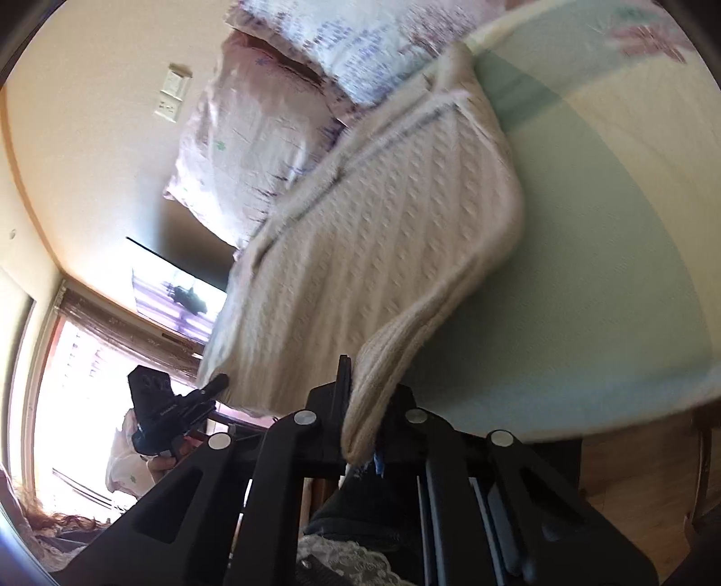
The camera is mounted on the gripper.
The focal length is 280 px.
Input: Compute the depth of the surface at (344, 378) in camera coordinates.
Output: 3.9 in
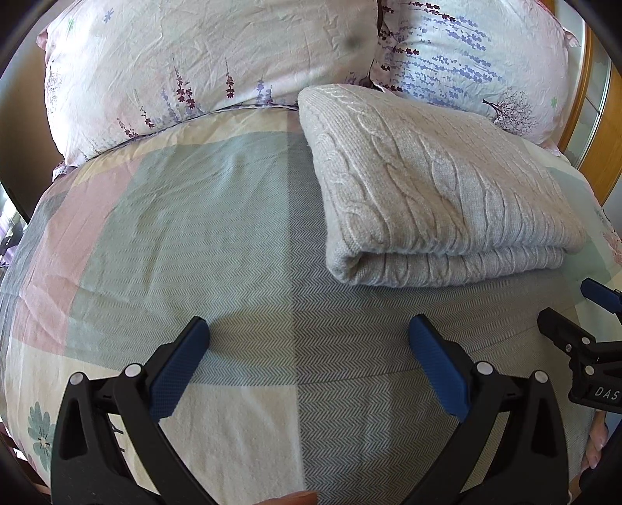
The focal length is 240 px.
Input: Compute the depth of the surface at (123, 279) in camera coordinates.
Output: 4.7 in
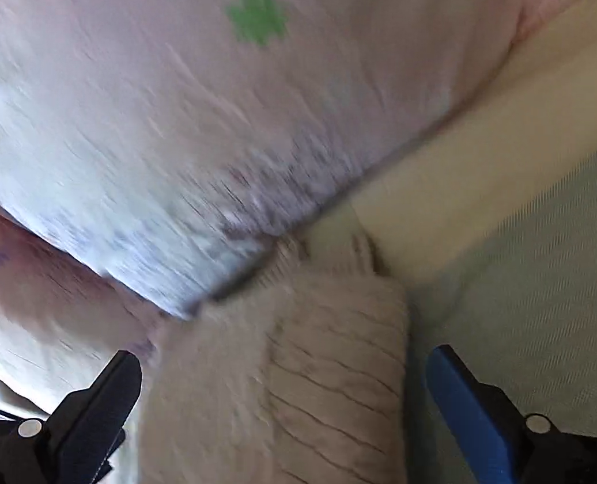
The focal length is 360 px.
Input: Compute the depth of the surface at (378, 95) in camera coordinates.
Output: 5.9 in
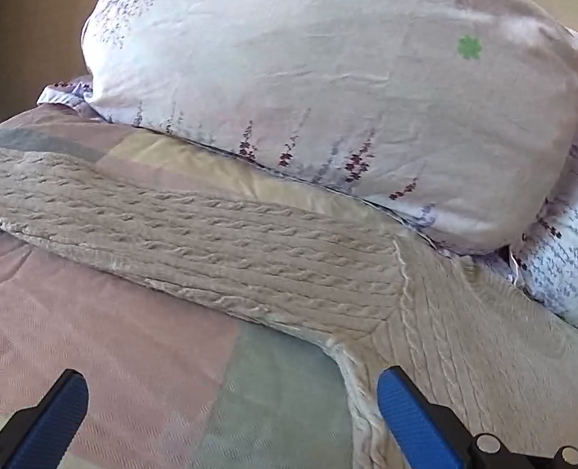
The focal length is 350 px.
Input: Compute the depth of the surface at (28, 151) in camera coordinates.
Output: 9.3 in
